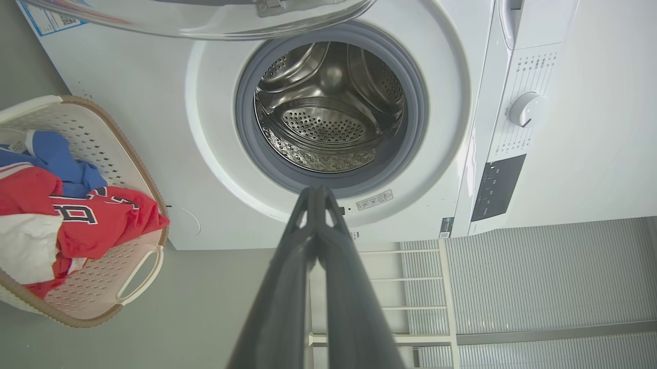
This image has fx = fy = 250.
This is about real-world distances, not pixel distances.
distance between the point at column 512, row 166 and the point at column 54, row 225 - 757mm
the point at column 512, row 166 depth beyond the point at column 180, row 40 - 113mm
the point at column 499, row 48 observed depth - 362mm
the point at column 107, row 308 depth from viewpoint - 365mm
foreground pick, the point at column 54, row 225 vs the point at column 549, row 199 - the point at column 54, row 225
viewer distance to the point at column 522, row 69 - 381mm
